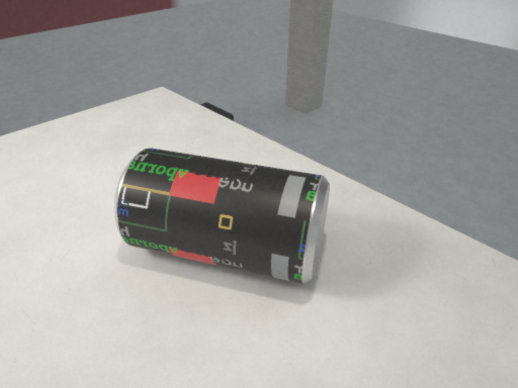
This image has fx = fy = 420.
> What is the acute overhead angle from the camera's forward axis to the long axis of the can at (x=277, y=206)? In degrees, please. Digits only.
74
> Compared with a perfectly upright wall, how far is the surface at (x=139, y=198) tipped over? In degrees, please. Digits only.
38
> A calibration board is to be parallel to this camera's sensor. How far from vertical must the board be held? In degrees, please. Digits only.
36
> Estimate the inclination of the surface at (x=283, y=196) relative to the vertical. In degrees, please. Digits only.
67
